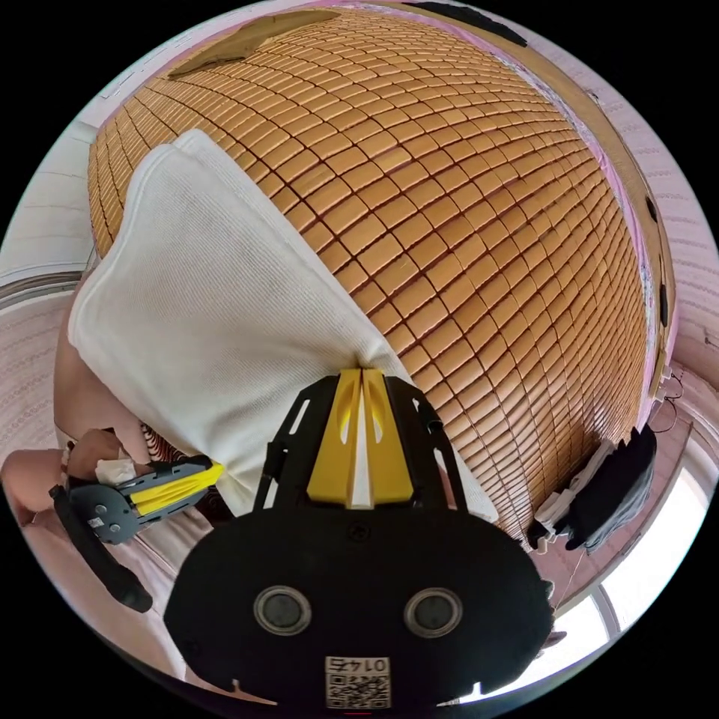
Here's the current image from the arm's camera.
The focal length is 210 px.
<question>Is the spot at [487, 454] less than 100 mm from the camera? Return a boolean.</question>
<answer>False</answer>
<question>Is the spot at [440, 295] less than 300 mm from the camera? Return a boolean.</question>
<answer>True</answer>
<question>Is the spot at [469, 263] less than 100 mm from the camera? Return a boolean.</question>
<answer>False</answer>
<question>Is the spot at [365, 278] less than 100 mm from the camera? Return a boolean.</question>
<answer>False</answer>
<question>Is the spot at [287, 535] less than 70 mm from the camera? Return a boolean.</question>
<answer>True</answer>
